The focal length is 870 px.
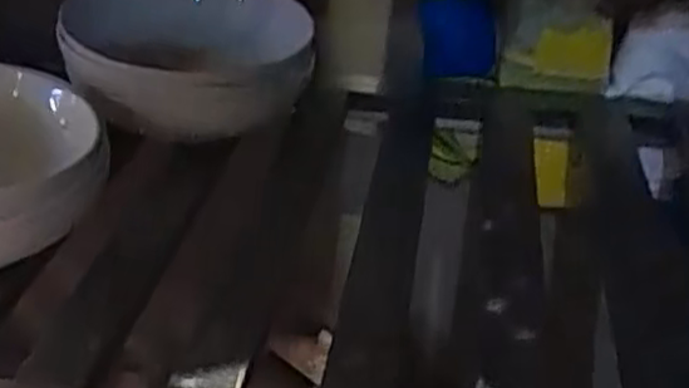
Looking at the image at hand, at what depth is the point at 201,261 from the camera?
73.8 cm

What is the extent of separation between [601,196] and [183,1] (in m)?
0.415

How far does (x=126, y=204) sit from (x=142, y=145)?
50 mm

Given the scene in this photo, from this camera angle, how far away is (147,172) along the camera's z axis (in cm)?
65.7

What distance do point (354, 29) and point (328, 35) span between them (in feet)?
0.076

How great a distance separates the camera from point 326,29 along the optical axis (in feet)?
2.329

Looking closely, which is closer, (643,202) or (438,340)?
(643,202)

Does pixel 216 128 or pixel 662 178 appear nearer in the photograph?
pixel 216 128

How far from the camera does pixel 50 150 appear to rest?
554 millimetres

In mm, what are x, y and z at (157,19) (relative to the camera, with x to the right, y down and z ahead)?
(-168, -156, 773)

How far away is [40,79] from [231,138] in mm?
145

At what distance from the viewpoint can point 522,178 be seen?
0.832m

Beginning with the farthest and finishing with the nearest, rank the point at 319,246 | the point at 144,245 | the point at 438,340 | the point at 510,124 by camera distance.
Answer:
the point at 438,340 → the point at 510,124 → the point at 319,246 → the point at 144,245

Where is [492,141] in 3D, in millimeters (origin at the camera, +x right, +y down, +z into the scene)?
(133, -48, 814)

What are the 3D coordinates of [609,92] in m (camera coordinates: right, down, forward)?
(0.232, -0.090, 0.802)

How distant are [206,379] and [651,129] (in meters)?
0.483

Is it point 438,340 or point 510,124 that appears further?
point 438,340

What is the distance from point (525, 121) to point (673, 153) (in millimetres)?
131

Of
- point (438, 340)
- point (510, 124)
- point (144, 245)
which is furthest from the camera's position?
point (438, 340)

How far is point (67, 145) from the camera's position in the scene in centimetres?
55.1

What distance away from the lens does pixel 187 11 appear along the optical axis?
0.748 meters

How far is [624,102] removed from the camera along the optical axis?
0.768 meters

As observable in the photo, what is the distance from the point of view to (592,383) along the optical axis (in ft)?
3.013
